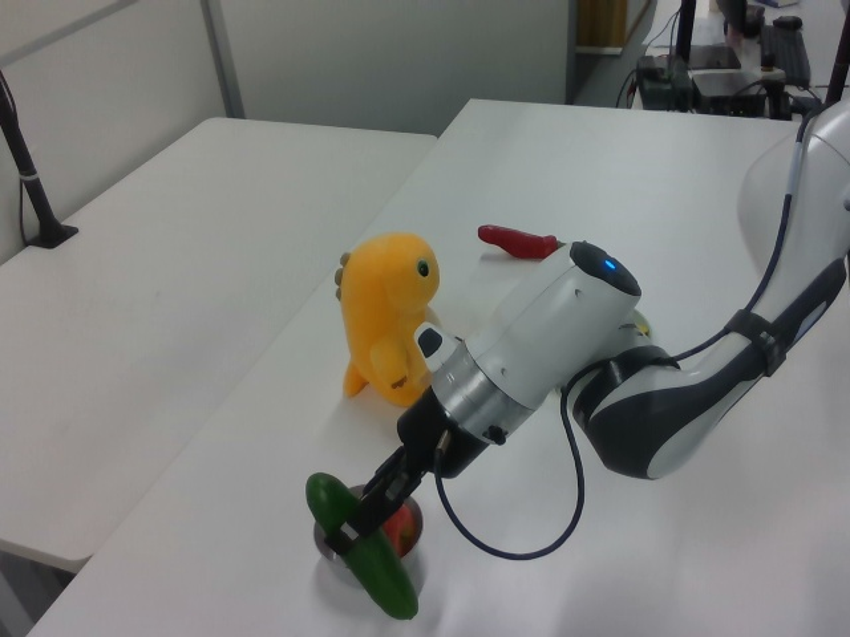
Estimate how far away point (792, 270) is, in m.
0.669
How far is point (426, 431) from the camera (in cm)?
68.5
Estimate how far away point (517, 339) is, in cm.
64.7
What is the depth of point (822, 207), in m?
0.674
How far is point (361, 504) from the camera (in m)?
0.681
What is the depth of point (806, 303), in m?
0.665
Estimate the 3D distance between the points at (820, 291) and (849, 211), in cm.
7.6
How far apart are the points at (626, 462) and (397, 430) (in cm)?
19.4
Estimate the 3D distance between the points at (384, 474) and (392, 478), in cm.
2.5
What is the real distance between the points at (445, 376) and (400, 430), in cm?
6.6
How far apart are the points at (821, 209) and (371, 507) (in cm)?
45.2
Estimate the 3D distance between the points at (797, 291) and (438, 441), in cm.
32.0
